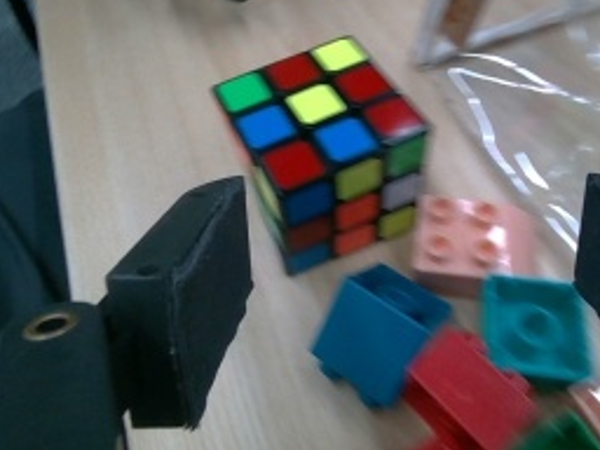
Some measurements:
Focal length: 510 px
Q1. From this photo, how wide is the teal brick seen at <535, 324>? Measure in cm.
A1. Roughly 3.3 centimetres.

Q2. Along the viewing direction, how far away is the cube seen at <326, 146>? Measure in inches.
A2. The camera is 6.3 inches from the cube seen at <326, 146>.

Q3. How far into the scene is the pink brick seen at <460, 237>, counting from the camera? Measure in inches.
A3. I'd say 7.1 inches.

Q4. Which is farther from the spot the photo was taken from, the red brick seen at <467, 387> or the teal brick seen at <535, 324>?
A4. The teal brick, by depth.

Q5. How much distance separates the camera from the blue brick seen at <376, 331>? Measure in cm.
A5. Estimated at 15.6 centimetres.

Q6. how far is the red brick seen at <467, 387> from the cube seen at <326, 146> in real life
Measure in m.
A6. Looks like 0.081 metres.

